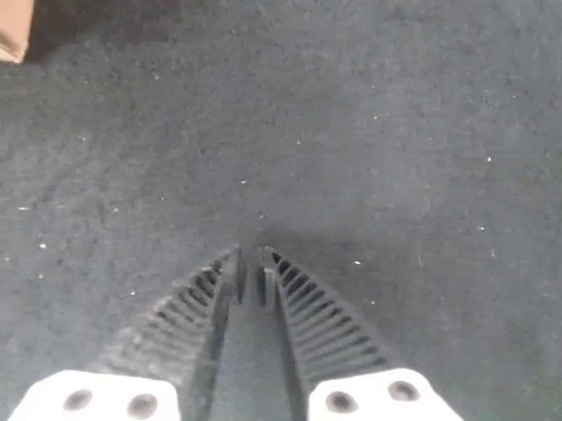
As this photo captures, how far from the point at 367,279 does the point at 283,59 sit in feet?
0.277

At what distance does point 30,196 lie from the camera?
0.447 ft

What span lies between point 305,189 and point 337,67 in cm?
4.6

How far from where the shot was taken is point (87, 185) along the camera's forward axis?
5.41 inches

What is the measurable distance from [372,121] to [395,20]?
0.038 metres

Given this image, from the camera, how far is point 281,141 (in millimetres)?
142

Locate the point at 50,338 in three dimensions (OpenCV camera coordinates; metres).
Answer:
(-0.076, 0.044, 0.134)

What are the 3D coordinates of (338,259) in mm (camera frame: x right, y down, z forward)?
(22, 18, 141)

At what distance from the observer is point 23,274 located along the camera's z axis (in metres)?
0.135

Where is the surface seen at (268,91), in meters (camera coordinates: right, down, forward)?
(-0.002, -0.041, 0.142)

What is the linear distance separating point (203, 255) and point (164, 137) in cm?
4.4

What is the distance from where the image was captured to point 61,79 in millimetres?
139

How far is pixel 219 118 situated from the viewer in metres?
0.141

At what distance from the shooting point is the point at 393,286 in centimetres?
14.2

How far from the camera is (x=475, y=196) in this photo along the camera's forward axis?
145 mm

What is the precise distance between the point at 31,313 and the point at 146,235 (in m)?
0.046

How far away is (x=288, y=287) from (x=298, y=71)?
3.10 inches

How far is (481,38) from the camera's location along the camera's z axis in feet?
0.485
